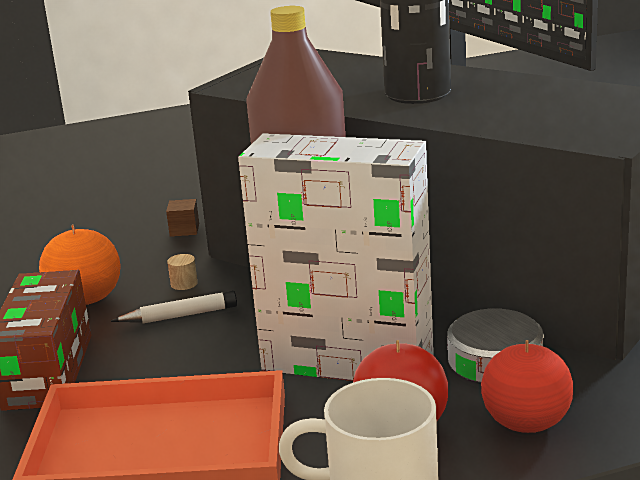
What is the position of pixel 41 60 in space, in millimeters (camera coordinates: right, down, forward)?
(-633, -408, 2591)

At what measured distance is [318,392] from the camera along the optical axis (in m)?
1.01

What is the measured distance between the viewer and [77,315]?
108.4 cm

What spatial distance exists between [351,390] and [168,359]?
0.27 meters

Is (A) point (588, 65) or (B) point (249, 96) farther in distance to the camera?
(A) point (588, 65)

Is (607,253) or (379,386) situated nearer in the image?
(379,386)

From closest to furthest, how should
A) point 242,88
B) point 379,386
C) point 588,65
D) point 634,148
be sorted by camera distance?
1. point 379,386
2. point 634,148
3. point 242,88
4. point 588,65

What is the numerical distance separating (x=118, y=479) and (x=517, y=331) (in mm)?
372

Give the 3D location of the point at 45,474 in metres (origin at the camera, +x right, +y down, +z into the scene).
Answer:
(-0.223, 0.190, 0.926)

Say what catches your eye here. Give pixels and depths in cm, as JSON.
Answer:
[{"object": "marker", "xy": [180, 308], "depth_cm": 115.1}, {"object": "can", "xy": [487, 339], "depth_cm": 100.6}]

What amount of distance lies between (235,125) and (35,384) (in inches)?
13.48

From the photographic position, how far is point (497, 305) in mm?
1078

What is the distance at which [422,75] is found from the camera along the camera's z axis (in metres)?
1.10

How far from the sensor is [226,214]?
1.24 metres

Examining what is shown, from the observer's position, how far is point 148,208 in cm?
142.6

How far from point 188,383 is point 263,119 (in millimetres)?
242

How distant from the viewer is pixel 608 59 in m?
1.86

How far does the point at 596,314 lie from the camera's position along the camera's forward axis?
1.02m
